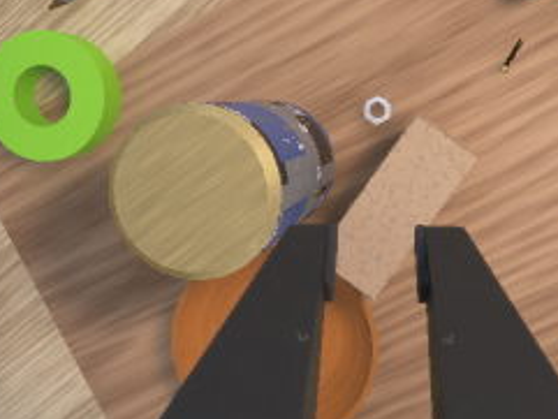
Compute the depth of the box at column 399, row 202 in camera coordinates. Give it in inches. 12.9 inches
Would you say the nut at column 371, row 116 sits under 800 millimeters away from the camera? yes
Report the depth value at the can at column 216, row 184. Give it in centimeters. 26.7 centimeters
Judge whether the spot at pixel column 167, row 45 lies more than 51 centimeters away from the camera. no
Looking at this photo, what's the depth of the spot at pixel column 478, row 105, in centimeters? 35.7 centimeters
